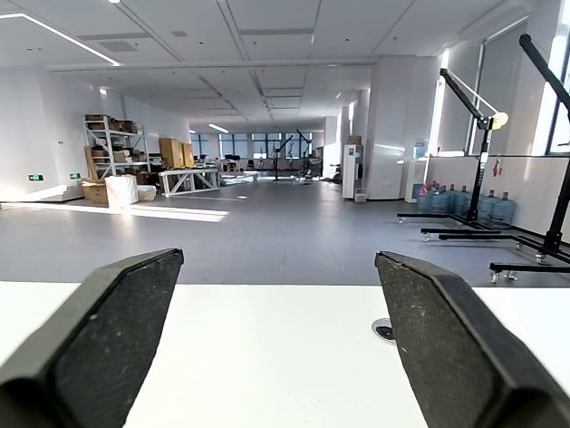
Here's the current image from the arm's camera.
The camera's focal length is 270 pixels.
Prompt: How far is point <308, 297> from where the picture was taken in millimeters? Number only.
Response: 431

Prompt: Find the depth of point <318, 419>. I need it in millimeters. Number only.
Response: 227

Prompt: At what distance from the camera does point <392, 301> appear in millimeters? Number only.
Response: 83

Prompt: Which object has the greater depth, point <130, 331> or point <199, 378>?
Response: point <199, 378>

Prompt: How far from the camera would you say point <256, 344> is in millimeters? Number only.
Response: 325

